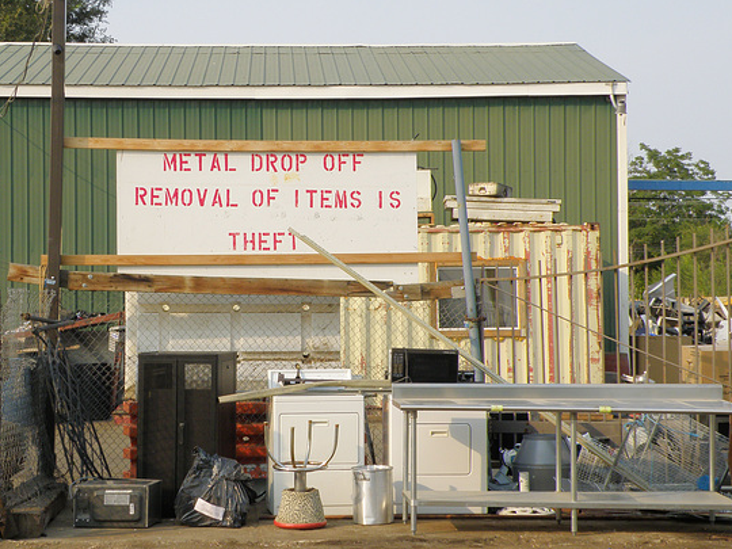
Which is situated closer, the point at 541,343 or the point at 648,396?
the point at 648,396

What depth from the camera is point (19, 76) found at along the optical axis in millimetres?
16110

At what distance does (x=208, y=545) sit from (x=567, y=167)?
37.8 feet

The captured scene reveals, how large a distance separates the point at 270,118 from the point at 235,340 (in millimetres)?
7152

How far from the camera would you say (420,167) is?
51.6 feet

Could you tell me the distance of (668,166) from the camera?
45.9 metres

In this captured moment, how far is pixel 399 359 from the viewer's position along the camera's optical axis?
8.78m

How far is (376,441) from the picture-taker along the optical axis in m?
11.2

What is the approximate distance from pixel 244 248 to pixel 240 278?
346mm

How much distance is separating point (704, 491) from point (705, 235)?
81.4 ft

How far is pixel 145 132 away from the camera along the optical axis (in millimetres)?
15865

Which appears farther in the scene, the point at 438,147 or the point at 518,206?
the point at 518,206

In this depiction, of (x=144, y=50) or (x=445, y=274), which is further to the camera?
(x=144, y=50)

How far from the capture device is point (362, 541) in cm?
694

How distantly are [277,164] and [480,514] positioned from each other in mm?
4065

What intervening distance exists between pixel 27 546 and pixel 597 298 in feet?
32.8

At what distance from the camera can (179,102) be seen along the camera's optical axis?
16.0 metres

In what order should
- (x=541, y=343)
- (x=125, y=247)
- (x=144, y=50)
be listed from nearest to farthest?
1. (x=125, y=247)
2. (x=541, y=343)
3. (x=144, y=50)

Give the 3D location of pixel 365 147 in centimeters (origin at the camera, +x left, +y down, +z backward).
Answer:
(1, -133, -949)

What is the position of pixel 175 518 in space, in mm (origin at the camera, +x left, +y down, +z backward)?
(1652, 2116, -7874)

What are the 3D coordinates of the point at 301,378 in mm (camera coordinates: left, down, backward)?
(592, 959, -8356)

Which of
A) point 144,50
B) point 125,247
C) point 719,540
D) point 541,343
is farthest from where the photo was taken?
point 144,50

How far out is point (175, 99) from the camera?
15902mm
